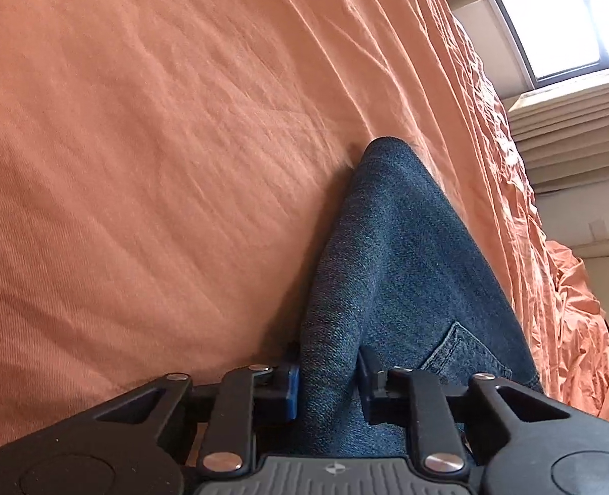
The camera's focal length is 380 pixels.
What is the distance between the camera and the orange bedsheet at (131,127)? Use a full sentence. From where the picture was taken, the orange bedsheet at (131,127) is about 4.3 inches away.
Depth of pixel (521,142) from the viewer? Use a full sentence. The depth of pixel (521,142) is 63.9 inches.
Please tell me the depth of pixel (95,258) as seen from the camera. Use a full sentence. Pixel (95,258) sits 3.7 inches from the camera.
